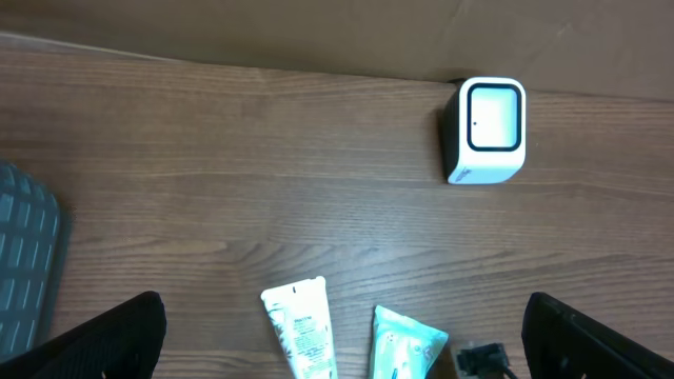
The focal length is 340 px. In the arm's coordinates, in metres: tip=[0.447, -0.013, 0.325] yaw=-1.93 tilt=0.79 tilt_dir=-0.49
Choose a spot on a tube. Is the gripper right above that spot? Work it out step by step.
Tube: pixel (296, 301)
Going straight down, the gripper lands at: (301, 307)
Error right in the image ≈ -0.007 m
Error up in the image ≈ 0.006 m
Image right, in the arm's axes = (cos(yaw), sin(yaw)) = (cos(-1.93), sin(-1.93)) = (-0.352, -0.936)
Image up, in the arm's axes = (-sin(yaw), cos(yaw)) = (0.936, -0.352)
Move = error right * image right + error up * image up = -0.007 * (-0.352, -0.936) + 0.006 * (0.936, -0.352) = (0.008, 0.004) m
Goal = tip + move = (0.447, -0.013) + (0.008, 0.004) = (0.455, -0.009) m
Distance to move = sqrt(0.008^2 + 0.004^2) = 0.009 m
Lined up (within 0.02 m)? 0.009 < 0.02, so yes
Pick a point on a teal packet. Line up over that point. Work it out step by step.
Teal packet: pixel (408, 343)
Going straight down, the gripper lands at: (301, 307)
Error right in the image ≈ 0.121 m
Error up in the image ≈ -0.039 m
Image right, in the arm's axes = (cos(yaw), sin(yaw)) = (cos(-1.93), sin(-1.93)) = (-0.352, -0.936)
Image up, in the arm's axes = (-sin(yaw), cos(yaw)) = (0.936, -0.352)
Move = error right * image right + error up * image up = 0.121 * (-0.352, -0.936) + (-0.039) * (0.936, -0.352) = (-0.079, -0.100) m
Goal = tip + move = (0.447, -0.013) + (-0.079, -0.100) = (0.368, -0.113) m
Distance to move = sqrt((-0.079)^2 + (-0.100)^2) = 0.127 m
Lined up before the move (within 0.02 m)? 0.127 >= 0.02, so no
